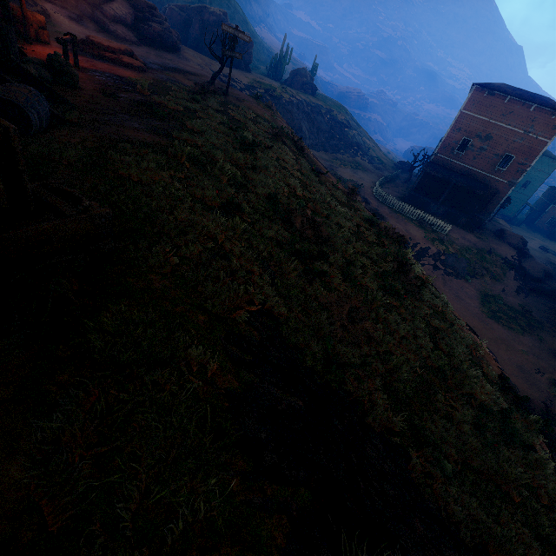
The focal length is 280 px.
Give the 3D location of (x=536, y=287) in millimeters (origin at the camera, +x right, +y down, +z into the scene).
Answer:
(24535, 866, 26391)

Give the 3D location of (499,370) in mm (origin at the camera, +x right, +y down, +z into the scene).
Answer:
(6462, 2704, 8125)

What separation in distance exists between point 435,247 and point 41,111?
25694 millimetres

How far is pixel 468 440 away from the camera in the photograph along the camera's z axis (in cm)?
481

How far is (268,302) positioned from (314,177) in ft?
30.4

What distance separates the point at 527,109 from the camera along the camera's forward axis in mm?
24234

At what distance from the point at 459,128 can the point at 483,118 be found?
1.92 meters

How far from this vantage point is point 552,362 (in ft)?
58.4

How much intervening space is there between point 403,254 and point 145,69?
52.3 ft

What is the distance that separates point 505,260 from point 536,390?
1541 cm

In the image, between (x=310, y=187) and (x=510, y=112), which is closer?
(x=310, y=187)

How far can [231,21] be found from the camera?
5438cm

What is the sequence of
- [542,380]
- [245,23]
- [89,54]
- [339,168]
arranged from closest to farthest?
[89,54] < [542,380] < [339,168] < [245,23]

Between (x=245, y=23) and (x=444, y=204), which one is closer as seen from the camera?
(x=444, y=204)

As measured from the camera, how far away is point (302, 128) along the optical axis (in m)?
36.5

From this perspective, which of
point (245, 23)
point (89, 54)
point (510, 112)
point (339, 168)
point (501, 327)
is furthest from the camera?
point (245, 23)

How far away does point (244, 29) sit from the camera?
5747 centimetres

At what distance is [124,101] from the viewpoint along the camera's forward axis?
8727 millimetres

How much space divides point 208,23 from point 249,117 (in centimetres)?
3431

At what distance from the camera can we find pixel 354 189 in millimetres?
12633

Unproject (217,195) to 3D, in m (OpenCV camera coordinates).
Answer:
(-1.19, -1.63, 5.48)

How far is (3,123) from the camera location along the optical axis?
1749mm

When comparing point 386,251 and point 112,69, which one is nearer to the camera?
point 386,251
